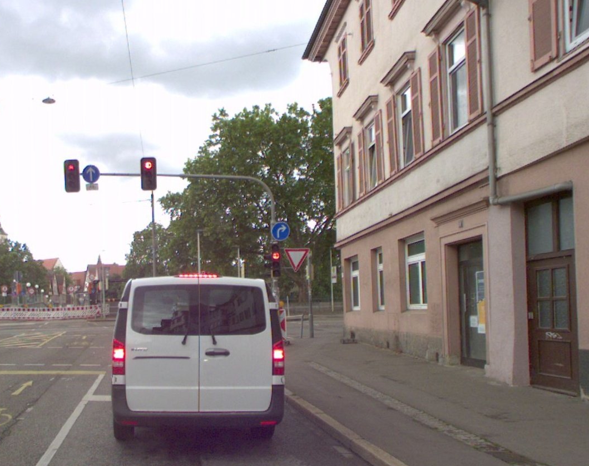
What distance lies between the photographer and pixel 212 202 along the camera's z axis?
4254 cm

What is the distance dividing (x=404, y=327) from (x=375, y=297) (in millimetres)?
2507

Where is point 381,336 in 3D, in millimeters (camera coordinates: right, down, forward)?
(2281, 2961, 16185)

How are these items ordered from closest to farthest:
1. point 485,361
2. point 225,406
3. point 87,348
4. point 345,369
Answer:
point 225,406
point 485,361
point 345,369
point 87,348

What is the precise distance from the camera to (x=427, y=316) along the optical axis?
13283mm

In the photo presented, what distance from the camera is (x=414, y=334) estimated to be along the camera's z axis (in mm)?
13965

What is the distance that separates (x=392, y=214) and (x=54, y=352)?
10199 mm

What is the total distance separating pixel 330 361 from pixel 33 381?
6987 millimetres

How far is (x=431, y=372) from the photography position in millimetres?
11344

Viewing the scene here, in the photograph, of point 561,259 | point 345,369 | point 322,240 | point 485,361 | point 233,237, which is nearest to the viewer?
point 561,259

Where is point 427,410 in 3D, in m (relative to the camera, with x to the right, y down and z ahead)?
(1.73, 2.43, 7.83)

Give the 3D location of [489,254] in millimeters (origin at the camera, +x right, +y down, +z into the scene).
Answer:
(3292, 456, 10863)

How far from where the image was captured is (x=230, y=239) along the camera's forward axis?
41.7 metres

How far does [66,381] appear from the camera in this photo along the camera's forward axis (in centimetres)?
962

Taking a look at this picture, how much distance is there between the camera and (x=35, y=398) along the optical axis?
7.78 meters

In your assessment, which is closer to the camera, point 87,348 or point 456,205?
point 456,205

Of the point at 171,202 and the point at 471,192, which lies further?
the point at 171,202

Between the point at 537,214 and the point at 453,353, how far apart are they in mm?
3534

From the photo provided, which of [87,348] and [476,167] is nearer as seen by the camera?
[476,167]

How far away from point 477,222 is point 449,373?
2.85 meters

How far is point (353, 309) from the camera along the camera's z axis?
1978 cm

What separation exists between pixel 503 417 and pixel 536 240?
365 centimetres

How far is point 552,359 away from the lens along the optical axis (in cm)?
958
